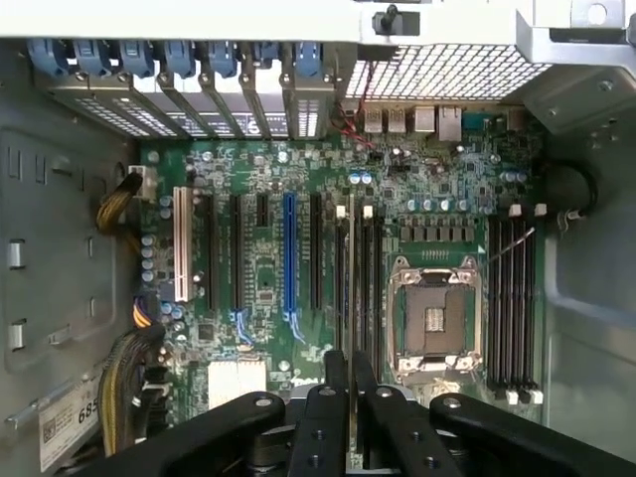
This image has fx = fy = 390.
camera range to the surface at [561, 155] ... 29.2cm
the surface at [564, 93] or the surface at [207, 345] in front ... The surface at [564, 93]
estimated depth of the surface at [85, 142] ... 23.9cm
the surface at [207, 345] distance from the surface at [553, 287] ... 27.8cm
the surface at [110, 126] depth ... 25.7cm
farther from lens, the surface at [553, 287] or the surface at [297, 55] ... The surface at [553, 287]
